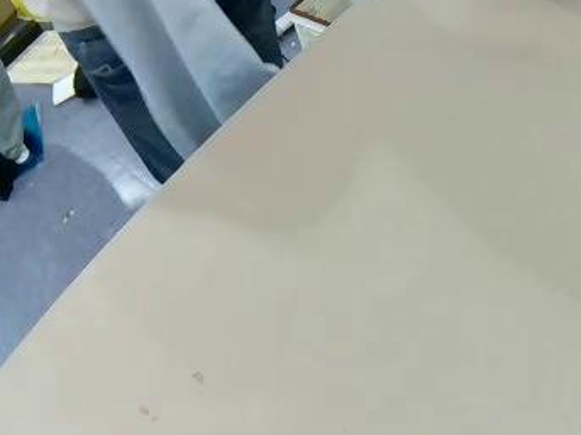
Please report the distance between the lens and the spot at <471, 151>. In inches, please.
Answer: 22.5 in
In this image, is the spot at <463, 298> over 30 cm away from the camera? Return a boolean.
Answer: true
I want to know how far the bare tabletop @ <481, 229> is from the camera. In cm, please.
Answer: 52.7 cm
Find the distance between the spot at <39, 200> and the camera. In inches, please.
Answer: 76.8 in
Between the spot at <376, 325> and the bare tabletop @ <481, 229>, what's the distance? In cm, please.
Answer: 12.9 cm
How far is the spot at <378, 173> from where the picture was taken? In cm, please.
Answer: 58.7 cm
